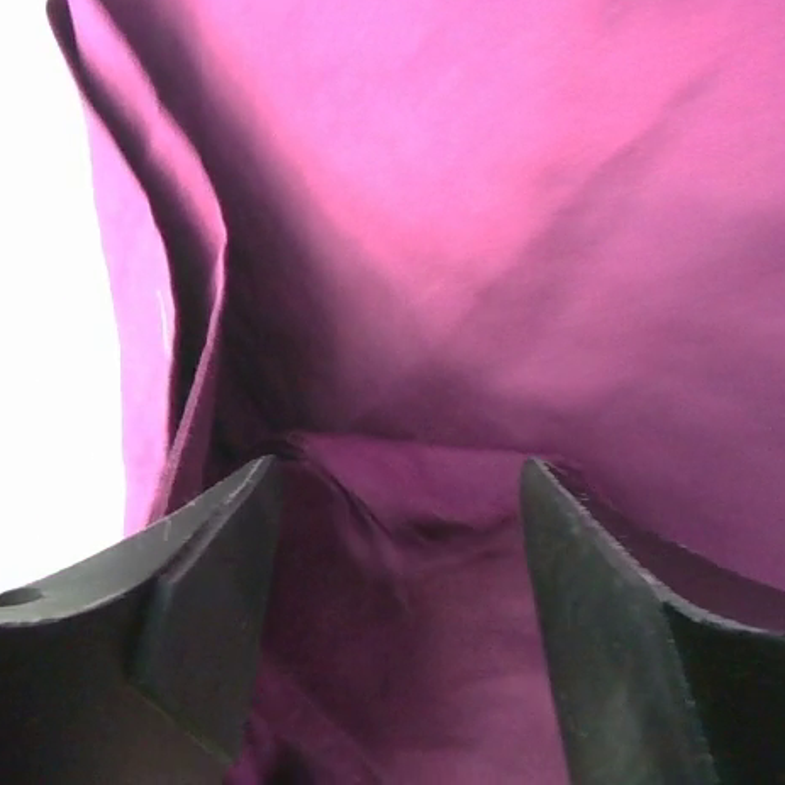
The distance from the camera to the fabric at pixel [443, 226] comes out to 15.2 centimeters.
Seen from the wrist camera, the fabric is offset from the fingertips by 1.0 centimeters to the right.
